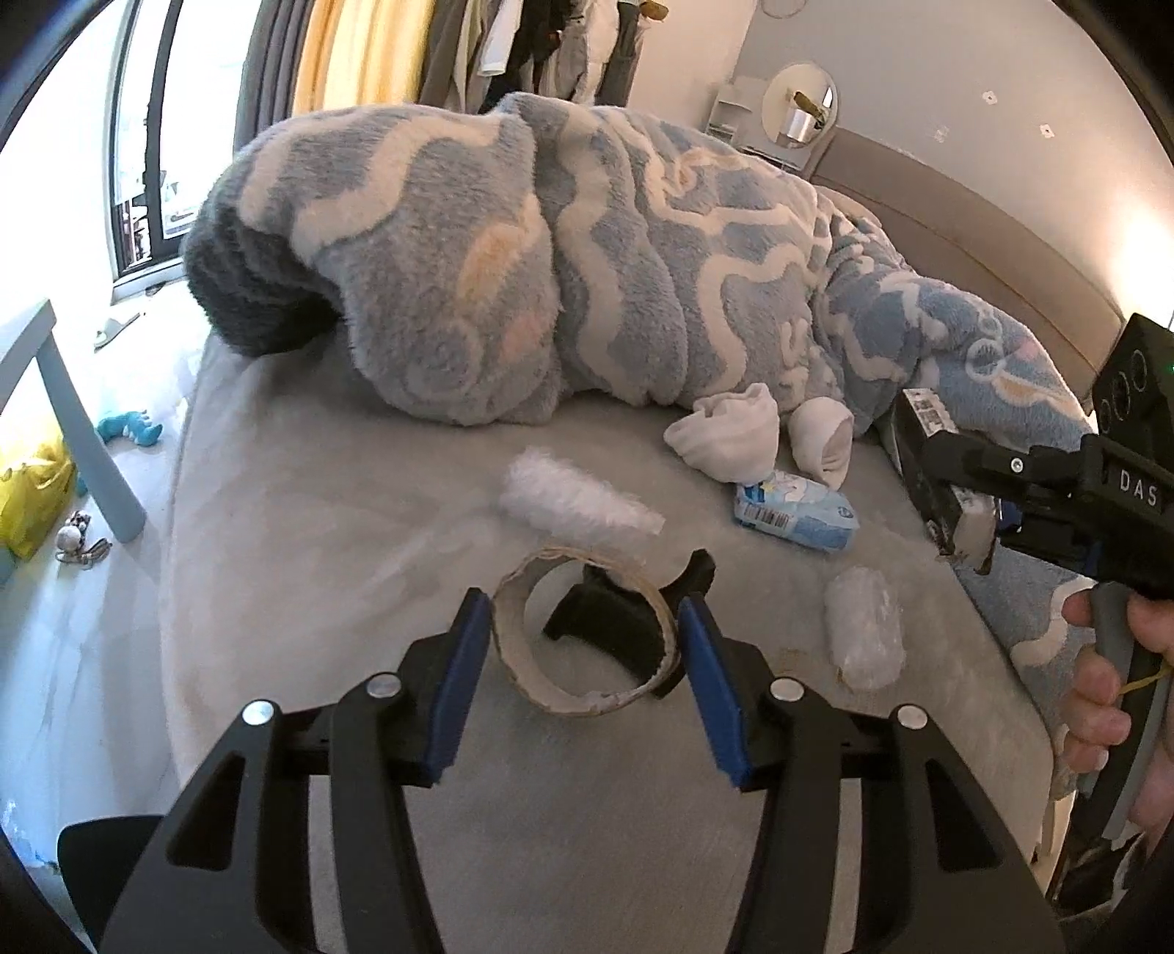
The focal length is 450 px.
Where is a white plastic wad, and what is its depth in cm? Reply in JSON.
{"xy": [580, 503], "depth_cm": 17.5}
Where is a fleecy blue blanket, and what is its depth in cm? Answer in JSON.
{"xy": [514, 257], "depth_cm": 16.4}
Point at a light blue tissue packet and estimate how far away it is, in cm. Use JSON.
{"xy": [797, 514], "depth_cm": 22.8}
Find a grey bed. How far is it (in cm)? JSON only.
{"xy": [309, 529], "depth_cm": 15.8}
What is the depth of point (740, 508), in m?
0.238
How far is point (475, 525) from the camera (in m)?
0.184
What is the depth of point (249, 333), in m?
0.199
